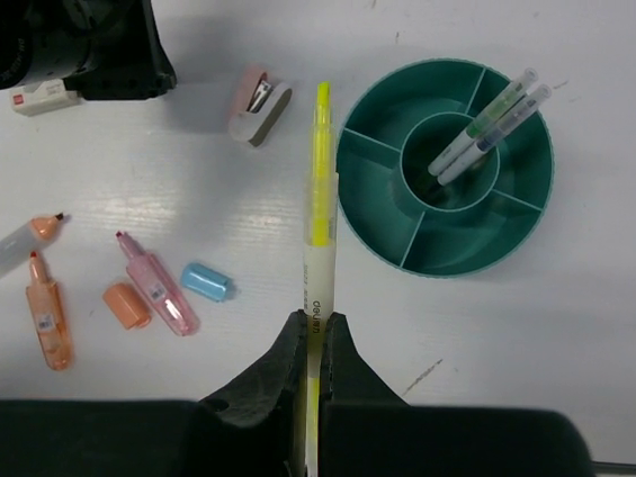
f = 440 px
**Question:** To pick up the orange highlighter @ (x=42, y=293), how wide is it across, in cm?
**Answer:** 2.6

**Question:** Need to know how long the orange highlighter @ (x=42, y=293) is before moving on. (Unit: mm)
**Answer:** 113

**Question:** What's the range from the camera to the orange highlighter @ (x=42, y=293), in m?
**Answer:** 0.407

